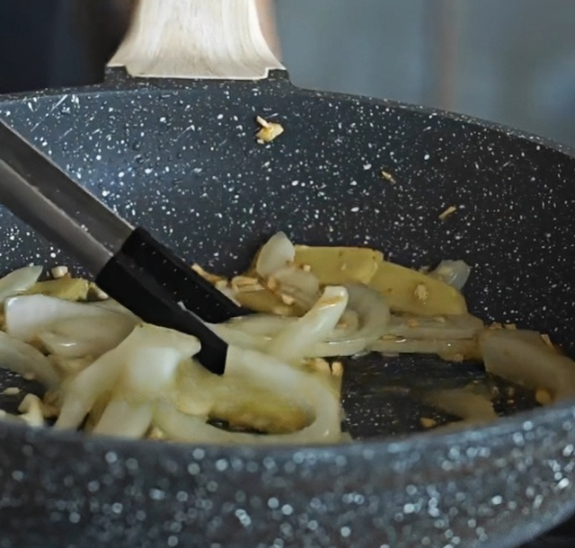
- What is the distance between the camera and the sliced onion at pixel (x=276, y=388)? Answer in inches.
- ~19.6 inches
